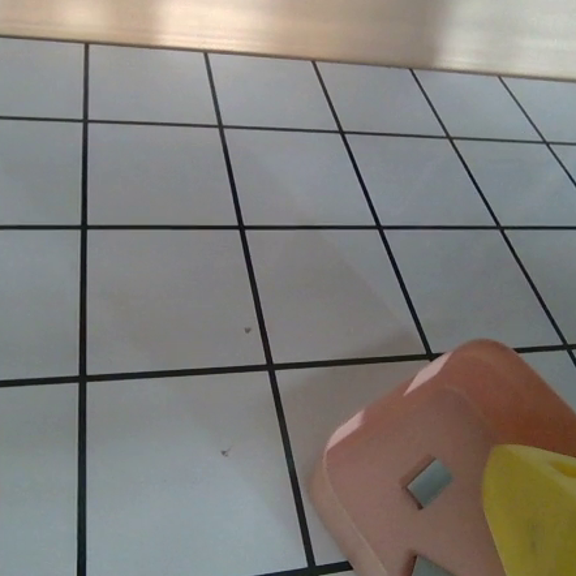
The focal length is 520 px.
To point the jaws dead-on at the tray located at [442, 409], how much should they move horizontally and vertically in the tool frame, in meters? right 0.115; down 0.117
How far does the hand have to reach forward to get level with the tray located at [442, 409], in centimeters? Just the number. 15.4
